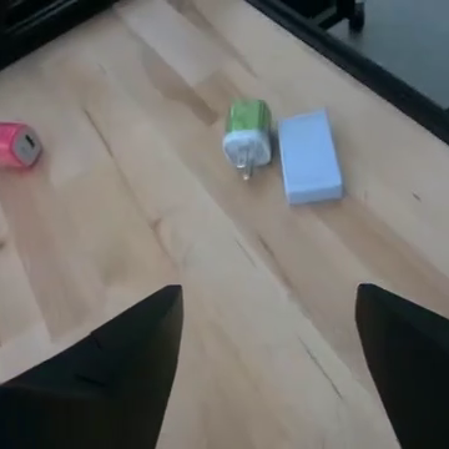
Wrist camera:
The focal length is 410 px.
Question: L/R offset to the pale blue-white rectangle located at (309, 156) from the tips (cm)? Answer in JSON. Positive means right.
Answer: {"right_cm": 3.5}

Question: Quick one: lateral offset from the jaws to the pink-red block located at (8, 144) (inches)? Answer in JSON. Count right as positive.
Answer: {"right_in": -7.0}

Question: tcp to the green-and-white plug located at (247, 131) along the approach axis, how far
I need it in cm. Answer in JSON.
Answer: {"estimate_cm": 15.9}

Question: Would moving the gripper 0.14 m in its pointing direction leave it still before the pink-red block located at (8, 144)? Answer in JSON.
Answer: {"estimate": true}

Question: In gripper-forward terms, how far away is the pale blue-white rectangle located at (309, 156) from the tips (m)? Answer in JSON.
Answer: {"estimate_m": 0.152}

